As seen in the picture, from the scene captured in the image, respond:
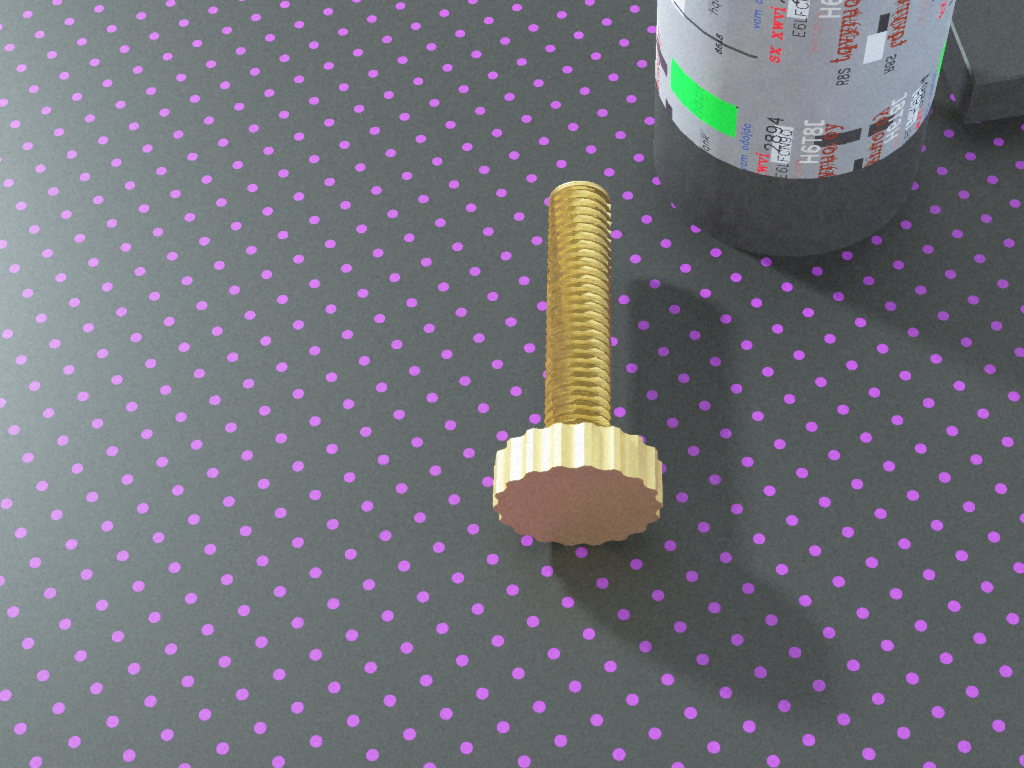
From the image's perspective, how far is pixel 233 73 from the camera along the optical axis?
637 mm

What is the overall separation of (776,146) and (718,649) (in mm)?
150

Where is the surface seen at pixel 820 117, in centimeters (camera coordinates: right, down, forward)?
(9.0, -7.7, 52.5)

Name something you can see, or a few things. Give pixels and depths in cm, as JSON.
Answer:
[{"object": "bolt", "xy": [578, 443], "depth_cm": 49.5}]

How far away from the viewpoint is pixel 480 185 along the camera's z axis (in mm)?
605

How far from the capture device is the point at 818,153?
539 millimetres

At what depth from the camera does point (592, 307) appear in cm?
53.8

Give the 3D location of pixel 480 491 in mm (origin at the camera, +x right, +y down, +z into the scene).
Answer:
(-9, 32, 542)

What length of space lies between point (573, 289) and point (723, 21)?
0.298 feet

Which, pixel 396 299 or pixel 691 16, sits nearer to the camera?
pixel 691 16

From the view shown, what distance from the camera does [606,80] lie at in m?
0.627

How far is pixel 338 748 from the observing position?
50.1 centimetres

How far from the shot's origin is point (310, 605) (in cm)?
52.5

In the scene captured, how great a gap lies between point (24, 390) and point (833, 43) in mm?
270

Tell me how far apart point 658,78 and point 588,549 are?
0.151 metres

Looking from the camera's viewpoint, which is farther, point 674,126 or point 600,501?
point 674,126

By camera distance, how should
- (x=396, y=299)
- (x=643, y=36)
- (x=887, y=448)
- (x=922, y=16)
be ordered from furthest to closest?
(x=643, y=36) → (x=396, y=299) → (x=887, y=448) → (x=922, y=16)

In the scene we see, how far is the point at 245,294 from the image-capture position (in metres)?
0.585
